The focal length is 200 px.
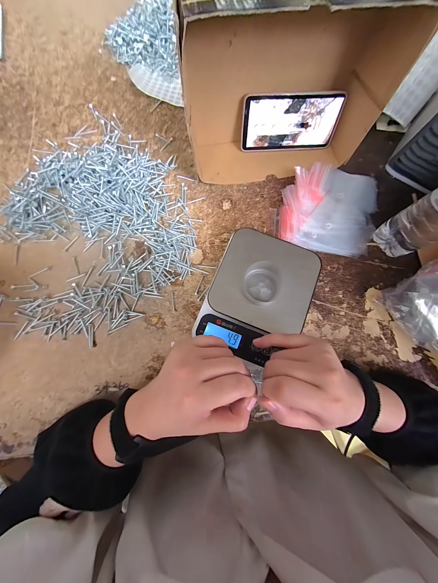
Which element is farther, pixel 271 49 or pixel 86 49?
pixel 86 49

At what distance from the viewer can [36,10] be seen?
0.444m

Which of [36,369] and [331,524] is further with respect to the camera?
[36,369]

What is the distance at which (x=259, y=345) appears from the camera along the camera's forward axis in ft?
0.708

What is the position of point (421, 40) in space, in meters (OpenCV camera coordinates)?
(0.228, -0.282, 0.227)

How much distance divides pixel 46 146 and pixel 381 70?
547 millimetres

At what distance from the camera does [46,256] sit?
32.9cm

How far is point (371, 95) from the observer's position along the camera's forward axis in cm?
29.5

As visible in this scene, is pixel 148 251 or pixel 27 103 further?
pixel 27 103

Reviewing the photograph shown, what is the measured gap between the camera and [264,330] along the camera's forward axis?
27.7 cm

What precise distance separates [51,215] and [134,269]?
0.557 ft

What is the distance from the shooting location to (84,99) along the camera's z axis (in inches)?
15.73

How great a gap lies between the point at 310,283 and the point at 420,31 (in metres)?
0.299

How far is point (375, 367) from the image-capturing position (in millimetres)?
305

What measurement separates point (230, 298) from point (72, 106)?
49.2 centimetres

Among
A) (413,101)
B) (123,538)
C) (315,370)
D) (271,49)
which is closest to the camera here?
(315,370)

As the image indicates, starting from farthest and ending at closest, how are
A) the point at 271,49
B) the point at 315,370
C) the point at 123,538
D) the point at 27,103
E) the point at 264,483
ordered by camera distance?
the point at 27,103, the point at 271,49, the point at 264,483, the point at 123,538, the point at 315,370

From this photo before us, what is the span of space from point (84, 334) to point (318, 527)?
355 millimetres

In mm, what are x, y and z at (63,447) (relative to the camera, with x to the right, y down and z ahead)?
(-161, 162, 209)

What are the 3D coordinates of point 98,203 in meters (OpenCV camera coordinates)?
(-0.195, -0.142, 0.327)

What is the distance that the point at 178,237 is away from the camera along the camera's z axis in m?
0.330

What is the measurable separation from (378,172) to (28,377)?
0.683 m

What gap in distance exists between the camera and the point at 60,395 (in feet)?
0.939
